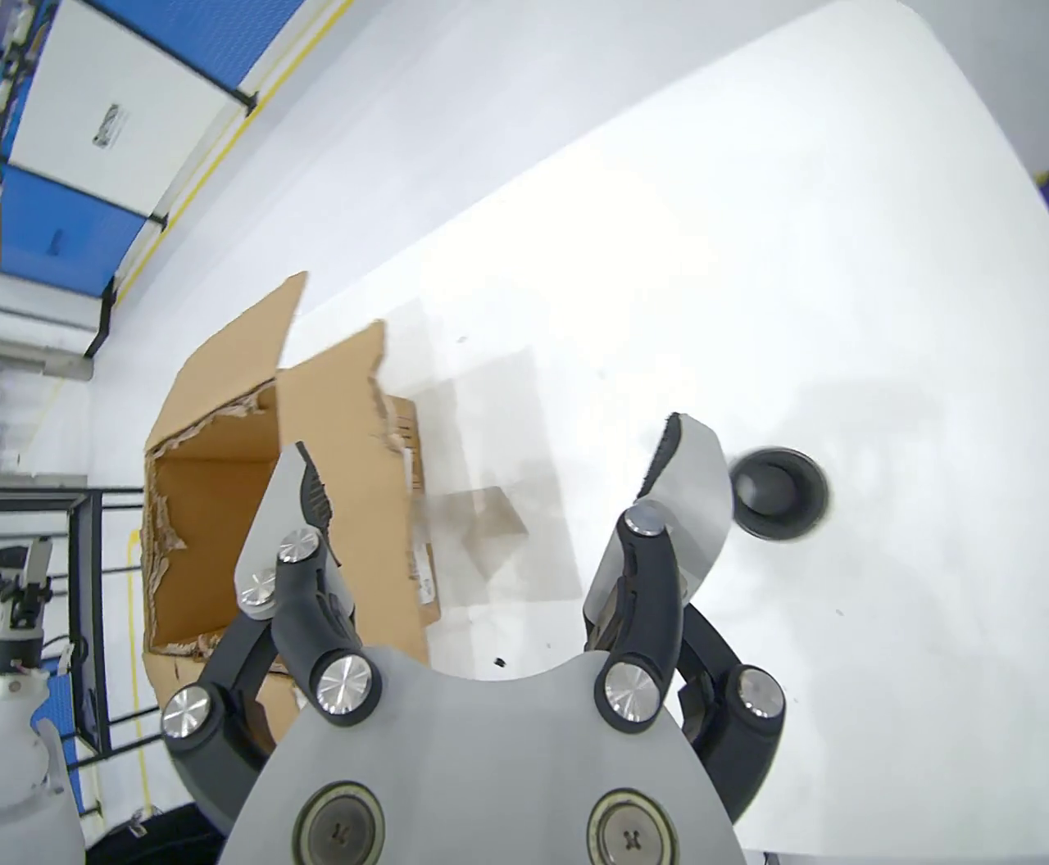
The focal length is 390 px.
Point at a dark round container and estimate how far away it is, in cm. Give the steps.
Location: (777, 493)
Endpoints: (776, 447), (785, 541)
Apparent size = √((785 - 776)² + (541 - 447)²) = 94 px
Real size ≈ 5.0 cm
Distance = focal length × real size / apparent size = 390 × 5.0 / 94 = 20.7 cm
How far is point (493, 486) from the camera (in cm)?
38.3
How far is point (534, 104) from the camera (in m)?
1.24
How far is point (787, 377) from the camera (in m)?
0.27
